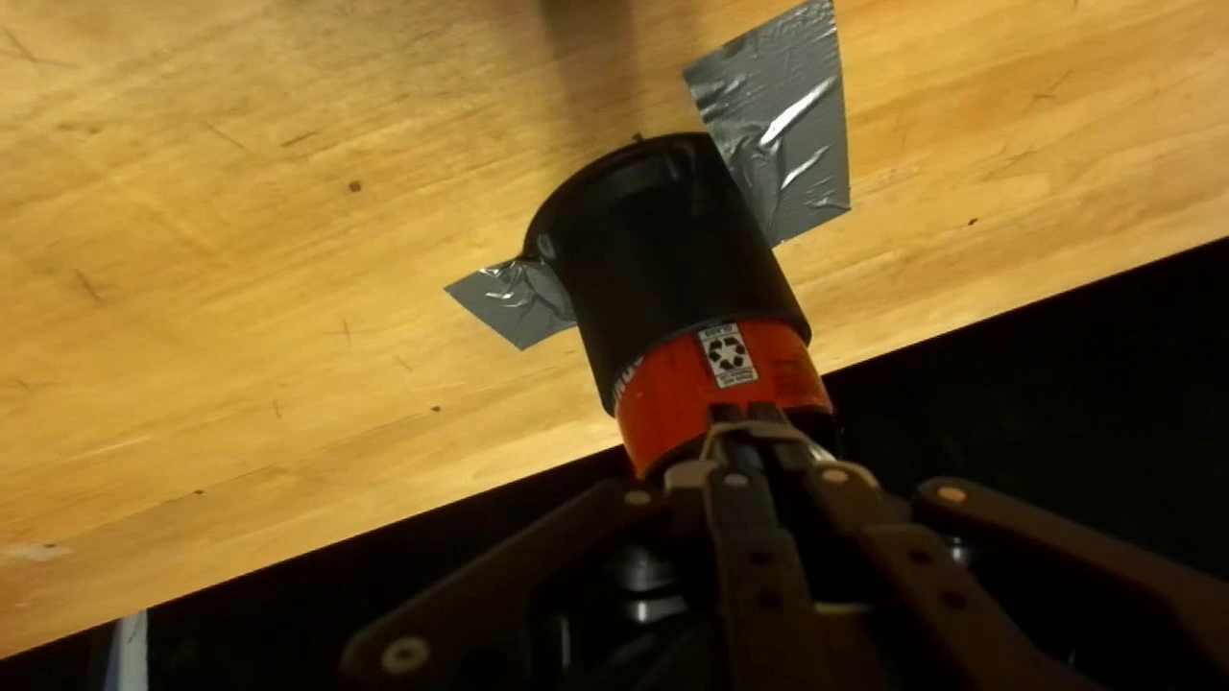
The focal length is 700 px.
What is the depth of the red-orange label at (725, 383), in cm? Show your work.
Real size: about 6.3 cm
Opposite edges: (617, 419), (808, 357)
Size in pixels = sqrt((808 - 617)^2 + (419 - 357)^2) = 201 px
Distance from the camera = focal length * real size / size in pixels = 700 * 6.3 / 201 = 21.9 cm
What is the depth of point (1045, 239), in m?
0.409
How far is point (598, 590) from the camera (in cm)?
12.1
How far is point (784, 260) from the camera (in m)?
0.346
